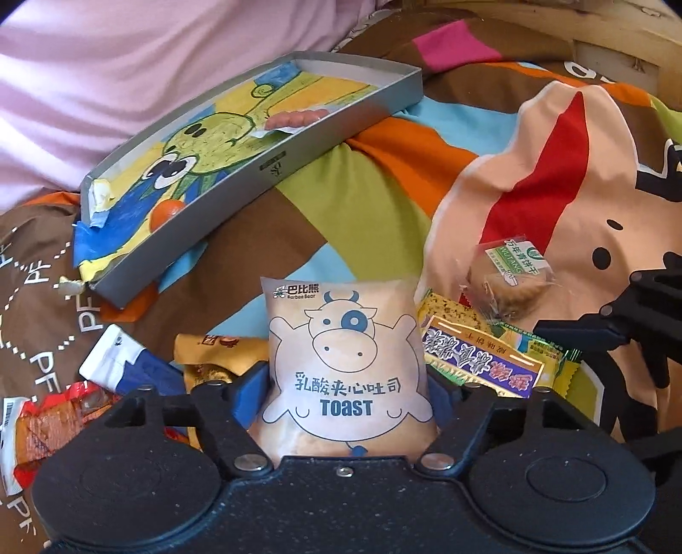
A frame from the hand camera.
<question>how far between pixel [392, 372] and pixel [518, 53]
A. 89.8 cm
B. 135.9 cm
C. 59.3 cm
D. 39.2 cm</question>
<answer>D. 39.2 cm</answer>
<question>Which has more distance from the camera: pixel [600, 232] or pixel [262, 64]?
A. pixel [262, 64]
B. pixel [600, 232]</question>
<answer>A. pixel [262, 64]</answer>
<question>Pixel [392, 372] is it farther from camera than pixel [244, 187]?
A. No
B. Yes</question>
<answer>A. No</answer>
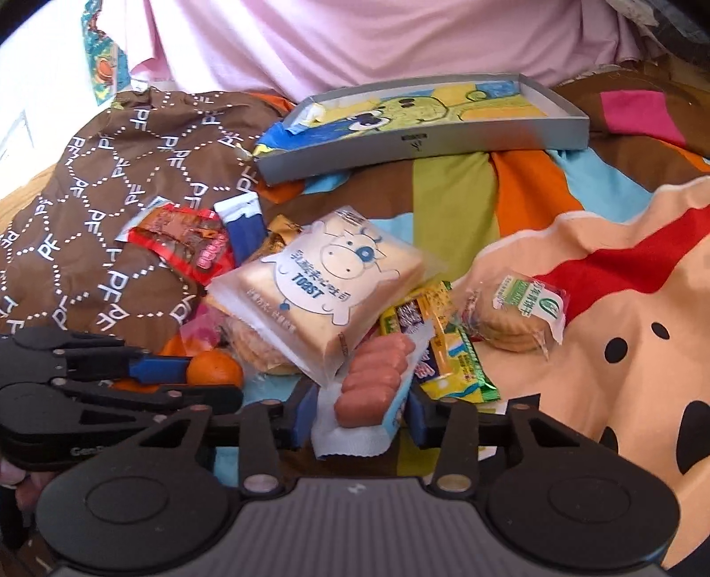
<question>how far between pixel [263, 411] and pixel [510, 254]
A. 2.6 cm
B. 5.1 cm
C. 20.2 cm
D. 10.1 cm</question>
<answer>C. 20.2 cm</answer>
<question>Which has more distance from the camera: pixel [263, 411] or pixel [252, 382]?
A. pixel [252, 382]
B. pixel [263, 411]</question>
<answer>A. pixel [252, 382]</answer>
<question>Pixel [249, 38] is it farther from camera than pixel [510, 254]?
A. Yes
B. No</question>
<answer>A. Yes</answer>
